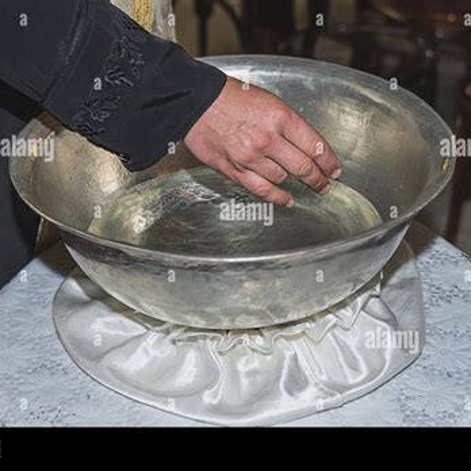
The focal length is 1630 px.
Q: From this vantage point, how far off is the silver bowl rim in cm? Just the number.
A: 151
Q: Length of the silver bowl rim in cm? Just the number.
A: 41
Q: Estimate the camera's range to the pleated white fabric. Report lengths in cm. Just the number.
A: 172
